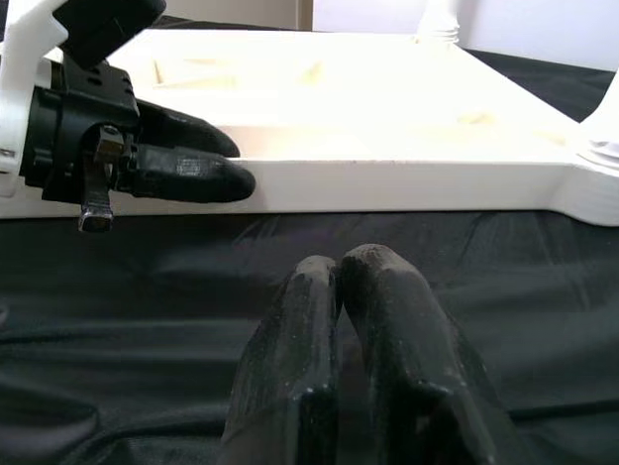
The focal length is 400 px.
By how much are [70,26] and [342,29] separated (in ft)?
1.74

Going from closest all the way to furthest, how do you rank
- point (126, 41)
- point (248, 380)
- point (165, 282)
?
point (248, 380) < point (126, 41) < point (165, 282)

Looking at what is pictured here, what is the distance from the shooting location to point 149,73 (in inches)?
15.14

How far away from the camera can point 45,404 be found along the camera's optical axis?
16.0cm

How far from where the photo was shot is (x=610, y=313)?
20.4 cm

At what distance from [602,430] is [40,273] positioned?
26.8 centimetres

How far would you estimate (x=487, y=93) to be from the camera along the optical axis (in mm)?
363

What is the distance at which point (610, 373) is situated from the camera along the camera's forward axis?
0.18 m

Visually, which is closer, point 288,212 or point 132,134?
point 132,134

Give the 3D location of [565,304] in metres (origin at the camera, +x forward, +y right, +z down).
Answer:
(0.208, 0.134, 0.038)

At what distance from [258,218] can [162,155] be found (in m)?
0.08

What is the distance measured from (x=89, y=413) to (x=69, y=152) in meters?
0.10

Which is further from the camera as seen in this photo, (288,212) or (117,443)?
(288,212)

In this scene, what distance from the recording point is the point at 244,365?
6.8cm

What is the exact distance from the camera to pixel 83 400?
0.529ft

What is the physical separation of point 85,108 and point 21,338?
109mm

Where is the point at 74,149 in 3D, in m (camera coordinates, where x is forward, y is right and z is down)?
(0.159, -0.094, -0.033)

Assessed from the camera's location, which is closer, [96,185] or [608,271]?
[96,185]

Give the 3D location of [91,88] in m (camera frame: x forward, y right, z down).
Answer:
(0.158, -0.087, -0.057)

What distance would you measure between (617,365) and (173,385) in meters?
0.20

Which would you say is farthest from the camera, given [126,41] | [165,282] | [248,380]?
[165,282]

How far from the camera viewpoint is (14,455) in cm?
14.6

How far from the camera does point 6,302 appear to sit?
7.55 inches
